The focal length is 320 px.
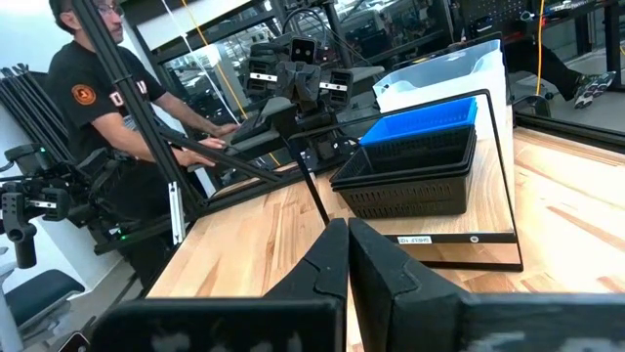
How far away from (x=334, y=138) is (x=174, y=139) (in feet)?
1.225

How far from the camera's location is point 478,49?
550 millimetres

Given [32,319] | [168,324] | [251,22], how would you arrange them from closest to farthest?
[168,324] < [32,319] < [251,22]

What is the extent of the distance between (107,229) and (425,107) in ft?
2.674

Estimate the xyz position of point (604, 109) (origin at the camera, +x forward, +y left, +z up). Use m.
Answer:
(2.549, -2.311, 0.548)

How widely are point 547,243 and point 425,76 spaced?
0.377 metres

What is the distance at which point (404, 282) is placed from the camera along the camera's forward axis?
0.207ft

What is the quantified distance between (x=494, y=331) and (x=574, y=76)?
3724 mm

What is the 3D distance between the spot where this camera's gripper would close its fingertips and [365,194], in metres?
0.240

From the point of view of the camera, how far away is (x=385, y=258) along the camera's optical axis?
0.074m

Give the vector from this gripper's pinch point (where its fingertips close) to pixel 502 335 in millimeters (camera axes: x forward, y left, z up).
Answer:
(-74, -10, 0)

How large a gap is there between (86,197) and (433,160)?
795 mm

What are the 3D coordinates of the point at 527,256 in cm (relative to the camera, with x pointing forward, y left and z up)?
(31.6, -21.0, -8.0)

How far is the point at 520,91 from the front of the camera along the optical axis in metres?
3.359

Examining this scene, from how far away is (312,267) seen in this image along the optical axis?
2.72 inches

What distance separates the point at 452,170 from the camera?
29.7cm

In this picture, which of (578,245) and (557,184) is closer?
(578,245)

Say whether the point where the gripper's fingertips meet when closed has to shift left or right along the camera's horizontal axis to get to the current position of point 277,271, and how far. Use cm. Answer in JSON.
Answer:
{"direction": "left", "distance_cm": 7.0}

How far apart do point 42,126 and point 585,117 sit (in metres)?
4.281

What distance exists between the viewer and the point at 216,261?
0.545m

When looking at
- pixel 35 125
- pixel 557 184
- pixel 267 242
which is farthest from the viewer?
pixel 35 125

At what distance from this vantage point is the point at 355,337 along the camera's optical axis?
30.2 cm

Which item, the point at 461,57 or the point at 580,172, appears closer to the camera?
the point at 580,172

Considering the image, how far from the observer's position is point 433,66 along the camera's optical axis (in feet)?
1.925

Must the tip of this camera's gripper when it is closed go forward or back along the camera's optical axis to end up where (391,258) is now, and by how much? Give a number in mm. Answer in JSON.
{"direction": "back", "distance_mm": 35}

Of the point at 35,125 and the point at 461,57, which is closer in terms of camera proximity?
the point at 461,57

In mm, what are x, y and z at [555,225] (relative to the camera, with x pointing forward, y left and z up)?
(340, -256, -53)
